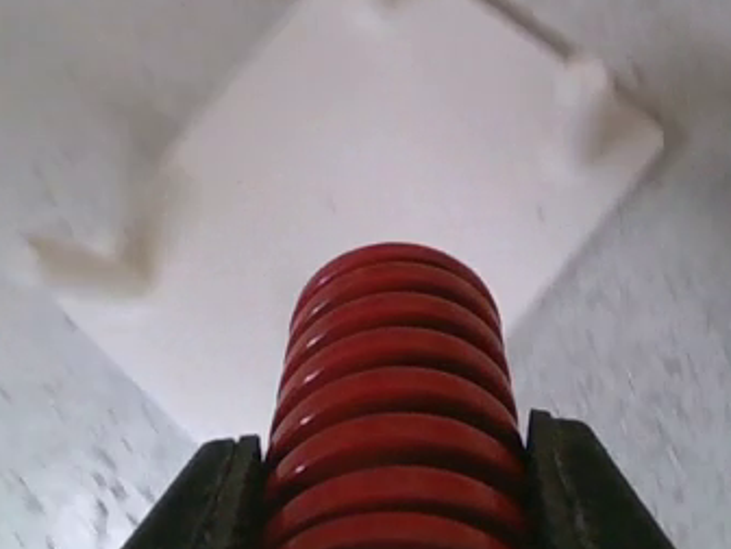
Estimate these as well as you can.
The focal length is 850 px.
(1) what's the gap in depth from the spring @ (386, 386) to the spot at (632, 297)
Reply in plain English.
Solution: About 15.6 centimeters further away.
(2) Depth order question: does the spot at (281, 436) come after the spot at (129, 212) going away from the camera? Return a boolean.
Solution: false
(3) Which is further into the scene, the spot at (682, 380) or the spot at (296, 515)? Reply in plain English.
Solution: That would be the spot at (682, 380).
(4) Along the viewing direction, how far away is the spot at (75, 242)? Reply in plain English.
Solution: Maybe 27.8 centimeters.
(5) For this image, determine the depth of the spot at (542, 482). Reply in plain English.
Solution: 8.1 centimeters, roughly.
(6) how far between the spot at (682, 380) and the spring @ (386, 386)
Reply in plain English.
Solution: ~17.7 centimeters
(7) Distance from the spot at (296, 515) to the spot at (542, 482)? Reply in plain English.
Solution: Roughly 2.3 centimeters in a straight line.
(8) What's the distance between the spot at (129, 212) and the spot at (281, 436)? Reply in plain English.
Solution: Just about 19.8 centimeters.
